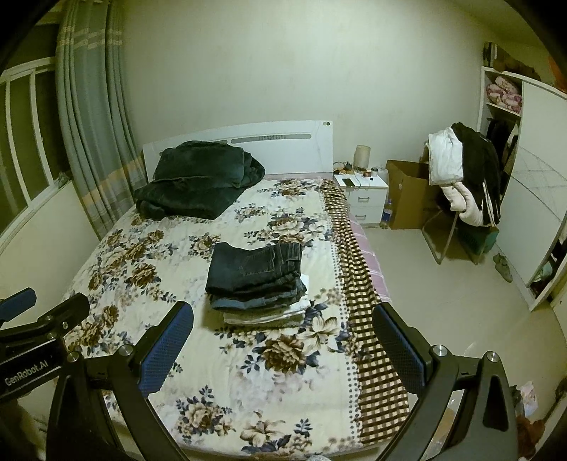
The real-world distance between the spot at pixel <128, 175> and the spot at pixel <368, 231> is approximately 7.6 ft.
The spot at pixel <128, 175> appears at a camera distance of 5.2 ft.
The spot at pixel <107, 176> and the spot at pixel <233, 151> sit about 3.6 ft from each other.
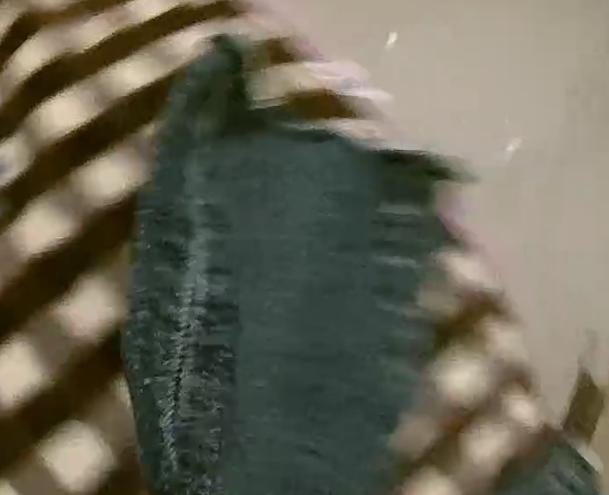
The real-world distance between the spot at pixel <107, 165> and the spot at pixel <38, 389> is approximately 0.3 ft.
The spot at pixel <549, 335> appears at a camera distance of 0.7 ft.
The spot at pixel <25, 488> and the spot at pixel <66, 111> sit about 0.5 ft from each other.
